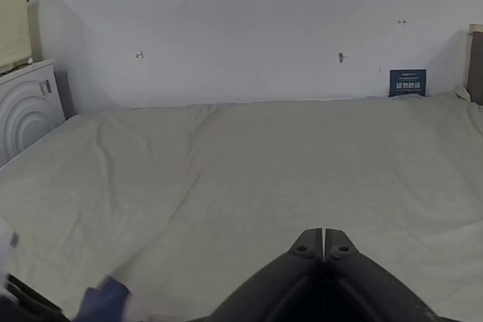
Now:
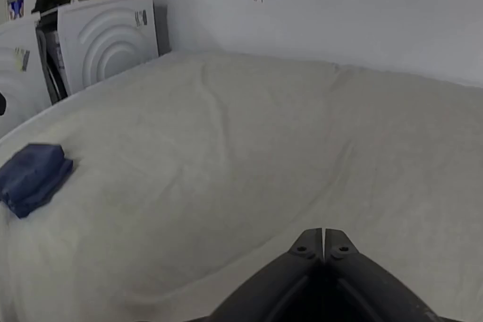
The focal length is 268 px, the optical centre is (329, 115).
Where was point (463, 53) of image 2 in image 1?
[320, 72]
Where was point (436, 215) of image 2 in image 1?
[250, 219]
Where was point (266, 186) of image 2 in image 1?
[134, 216]
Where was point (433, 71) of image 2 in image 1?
[296, 93]
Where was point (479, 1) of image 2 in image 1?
[326, 23]
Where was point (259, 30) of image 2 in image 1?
[144, 84]
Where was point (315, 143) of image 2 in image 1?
[172, 179]
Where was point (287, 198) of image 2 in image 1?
[146, 222]
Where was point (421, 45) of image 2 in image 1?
[281, 72]
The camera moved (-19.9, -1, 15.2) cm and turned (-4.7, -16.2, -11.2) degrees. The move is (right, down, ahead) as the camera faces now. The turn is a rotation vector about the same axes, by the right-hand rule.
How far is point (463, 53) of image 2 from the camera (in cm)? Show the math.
In image 1: (320, 72)
Lens distortion: too large to triangulate
Depth ≈ 94.8 cm
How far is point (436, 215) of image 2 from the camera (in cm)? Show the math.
In image 1: (250, 219)
Lens distortion: too large to triangulate
Depth ≈ 35.5 cm
